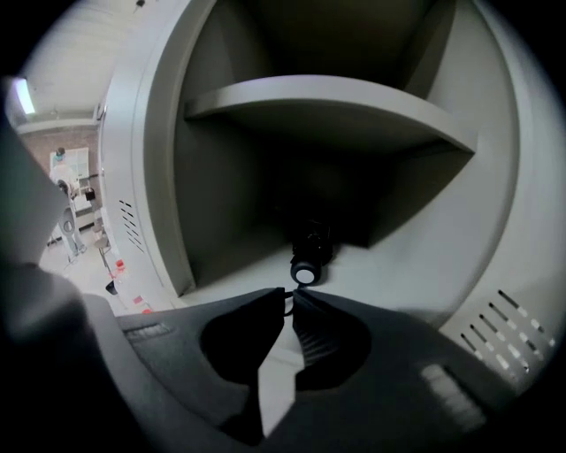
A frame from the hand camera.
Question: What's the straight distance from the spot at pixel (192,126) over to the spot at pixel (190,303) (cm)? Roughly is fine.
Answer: Approximately 19 centimetres

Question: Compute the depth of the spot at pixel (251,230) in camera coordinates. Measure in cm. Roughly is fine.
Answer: Approximately 31 centimetres

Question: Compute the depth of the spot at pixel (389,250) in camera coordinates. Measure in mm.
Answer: Approximately 194 millimetres

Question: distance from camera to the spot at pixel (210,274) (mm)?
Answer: Approximately 166 millimetres

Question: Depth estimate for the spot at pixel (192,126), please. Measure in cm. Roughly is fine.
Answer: Approximately 10 centimetres

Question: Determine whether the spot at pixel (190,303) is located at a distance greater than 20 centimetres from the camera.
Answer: No

